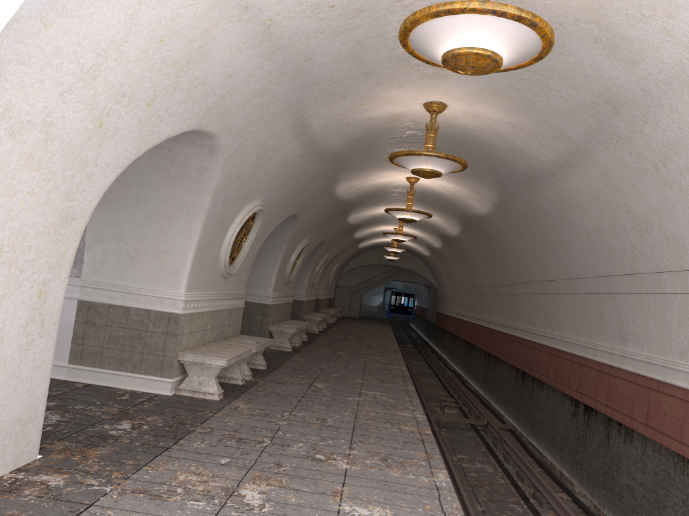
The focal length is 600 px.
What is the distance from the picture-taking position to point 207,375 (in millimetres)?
7228

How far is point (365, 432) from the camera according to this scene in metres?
6.53

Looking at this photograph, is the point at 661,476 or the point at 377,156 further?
the point at 377,156

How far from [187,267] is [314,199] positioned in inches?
197

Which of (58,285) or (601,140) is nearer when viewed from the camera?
(58,285)

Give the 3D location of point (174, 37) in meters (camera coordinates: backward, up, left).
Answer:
(-4.06, 1.50, 1.16)

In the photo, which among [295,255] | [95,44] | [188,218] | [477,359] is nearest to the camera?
[95,44]

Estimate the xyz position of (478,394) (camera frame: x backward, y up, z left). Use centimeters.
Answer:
(-1743, -400, -392)

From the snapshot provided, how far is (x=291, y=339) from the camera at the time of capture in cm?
1441

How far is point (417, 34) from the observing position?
3.87m

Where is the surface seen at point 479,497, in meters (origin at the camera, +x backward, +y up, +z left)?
(-8.43, -3.39, -1.91)

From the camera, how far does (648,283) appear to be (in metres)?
7.01

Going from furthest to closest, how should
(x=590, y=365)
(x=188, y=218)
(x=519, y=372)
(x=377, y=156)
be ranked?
1. (x=519, y=372)
2. (x=377, y=156)
3. (x=590, y=365)
4. (x=188, y=218)

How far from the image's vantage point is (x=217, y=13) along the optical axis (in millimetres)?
4153

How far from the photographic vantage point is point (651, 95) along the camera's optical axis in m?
5.08

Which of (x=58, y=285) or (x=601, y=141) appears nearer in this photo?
(x=58, y=285)

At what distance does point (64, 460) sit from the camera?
4.40 m

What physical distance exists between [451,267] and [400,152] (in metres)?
16.5

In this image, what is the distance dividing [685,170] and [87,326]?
666 cm

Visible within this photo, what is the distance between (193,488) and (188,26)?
10.5 feet

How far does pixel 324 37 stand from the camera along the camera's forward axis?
17.4ft

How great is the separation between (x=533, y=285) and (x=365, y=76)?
7.21 meters

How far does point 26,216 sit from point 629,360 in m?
6.98
